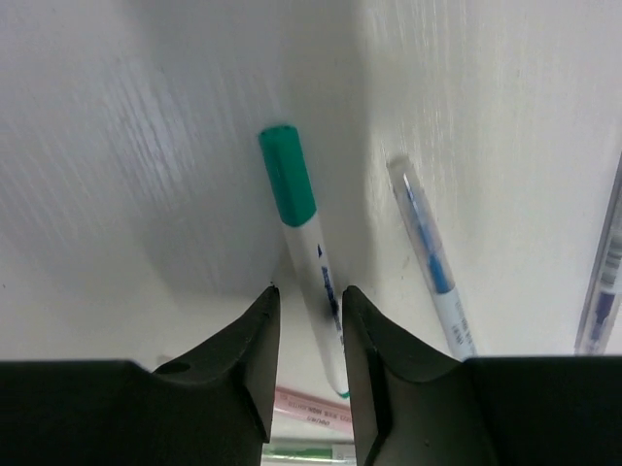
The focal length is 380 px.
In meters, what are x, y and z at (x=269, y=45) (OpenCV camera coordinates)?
(-0.013, -0.052, 0.102)

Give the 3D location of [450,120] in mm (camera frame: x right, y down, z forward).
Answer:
(40, -36, 116)

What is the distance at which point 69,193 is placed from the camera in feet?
0.395

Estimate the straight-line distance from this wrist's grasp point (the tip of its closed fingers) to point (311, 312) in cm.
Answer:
0.8

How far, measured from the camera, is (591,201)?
0.134 metres

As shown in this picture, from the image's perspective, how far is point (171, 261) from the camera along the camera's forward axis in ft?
0.446

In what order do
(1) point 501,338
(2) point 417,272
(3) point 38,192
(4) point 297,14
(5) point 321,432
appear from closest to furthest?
(4) point 297,14 → (3) point 38,192 → (2) point 417,272 → (1) point 501,338 → (5) point 321,432

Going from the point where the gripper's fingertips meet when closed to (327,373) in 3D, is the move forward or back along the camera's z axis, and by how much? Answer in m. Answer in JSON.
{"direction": "forward", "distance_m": 0.022}

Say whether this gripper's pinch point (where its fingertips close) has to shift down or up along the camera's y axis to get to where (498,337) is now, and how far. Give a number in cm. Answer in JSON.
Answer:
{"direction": "down", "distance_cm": 2.2}

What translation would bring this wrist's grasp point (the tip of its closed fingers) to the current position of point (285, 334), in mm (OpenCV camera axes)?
(-11, 18, 9)

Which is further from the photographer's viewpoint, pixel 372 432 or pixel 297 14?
pixel 297 14

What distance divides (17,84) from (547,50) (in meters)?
0.148

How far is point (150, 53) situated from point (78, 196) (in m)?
0.052

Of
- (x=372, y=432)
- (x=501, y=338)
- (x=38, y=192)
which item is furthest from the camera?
(x=501, y=338)

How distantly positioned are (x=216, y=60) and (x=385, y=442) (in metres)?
0.100

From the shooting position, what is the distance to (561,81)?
0.368ft

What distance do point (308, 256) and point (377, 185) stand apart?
34 millimetres

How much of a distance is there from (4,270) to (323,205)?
0.376 feet

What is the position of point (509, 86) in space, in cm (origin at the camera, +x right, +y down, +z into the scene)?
(5.7, -4.5, 11.2)

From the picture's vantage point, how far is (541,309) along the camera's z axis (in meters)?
0.160

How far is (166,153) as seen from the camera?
0.116 meters

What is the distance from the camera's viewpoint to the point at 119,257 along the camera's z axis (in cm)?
13.4

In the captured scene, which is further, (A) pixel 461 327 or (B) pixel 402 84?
(A) pixel 461 327

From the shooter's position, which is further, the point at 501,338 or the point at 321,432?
the point at 321,432

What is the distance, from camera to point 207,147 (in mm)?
116

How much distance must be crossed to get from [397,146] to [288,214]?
40 mm

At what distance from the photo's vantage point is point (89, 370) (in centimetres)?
3.4
